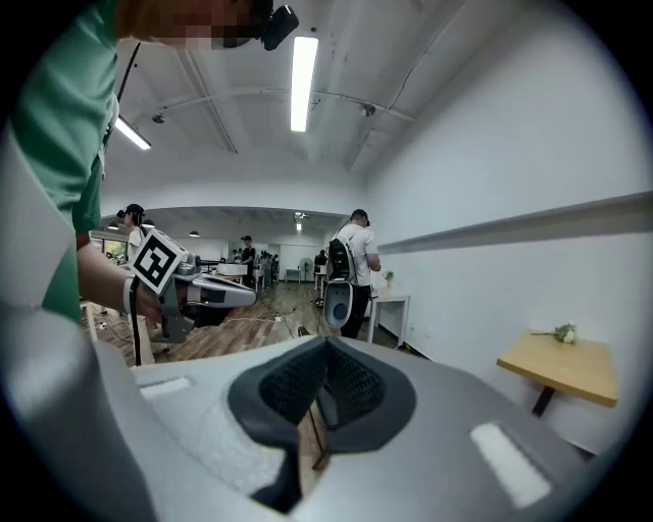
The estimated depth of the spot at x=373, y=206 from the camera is two hundred ninety-five centimetres.
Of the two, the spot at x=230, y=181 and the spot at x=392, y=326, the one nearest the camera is the spot at x=392, y=326.
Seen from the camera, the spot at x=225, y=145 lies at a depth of two hundred forty-nine centimetres.
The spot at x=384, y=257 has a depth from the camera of two hundred seventy-six centimetres.
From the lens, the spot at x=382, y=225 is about two hundred sixty-one centimetres away.
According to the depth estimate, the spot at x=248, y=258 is three hundred ninety centimetres from the camera.
